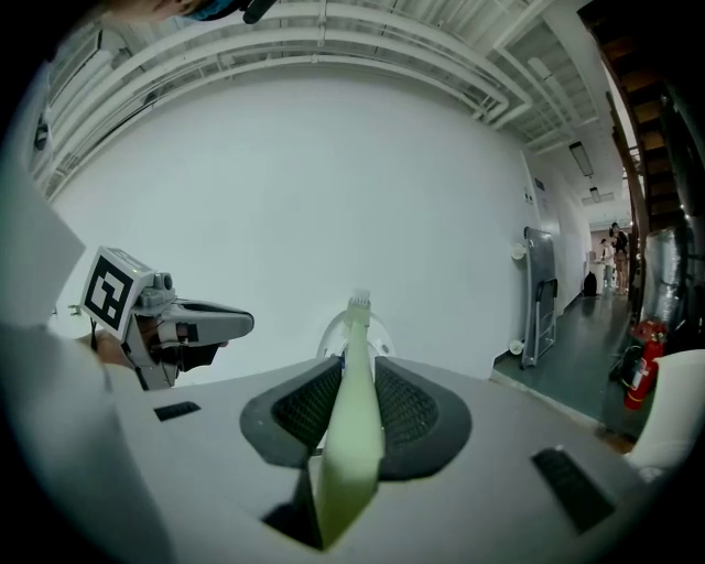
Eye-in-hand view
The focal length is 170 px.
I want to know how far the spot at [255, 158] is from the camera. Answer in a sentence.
The spot at [255, 158] lies at roughly 26.4 inches from the camera.
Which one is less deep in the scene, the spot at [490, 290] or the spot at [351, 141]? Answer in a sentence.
Of the two, the spot at [490, 290] and the spot at [351, 141], the one nearest the camera is the spot at [351, 141].
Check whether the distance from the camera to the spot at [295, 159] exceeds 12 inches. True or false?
True.
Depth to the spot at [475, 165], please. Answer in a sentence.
Along the camera's viewing axis, the spot at [475, 165] is 38.0 inches out.
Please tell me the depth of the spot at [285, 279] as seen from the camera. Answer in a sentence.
The range from the camera to the spot at [285, 279] is 28.3 inches.
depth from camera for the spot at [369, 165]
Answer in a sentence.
The camera is separated from the spot at [369, 165] by 31.1 inches.
